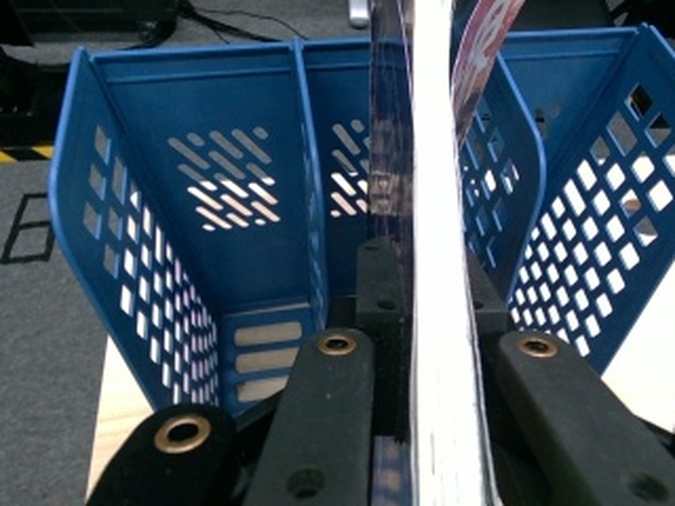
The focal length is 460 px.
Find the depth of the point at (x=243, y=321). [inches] roughly 16 inches
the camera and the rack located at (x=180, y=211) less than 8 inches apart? no
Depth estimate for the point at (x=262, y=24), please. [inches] roughly 64 inches
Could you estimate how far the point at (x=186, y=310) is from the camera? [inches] roughly 12 inches
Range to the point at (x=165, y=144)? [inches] roughly 9 inches
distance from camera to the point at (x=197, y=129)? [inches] roughly 9 inches
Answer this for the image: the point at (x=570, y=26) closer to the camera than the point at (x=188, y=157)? no
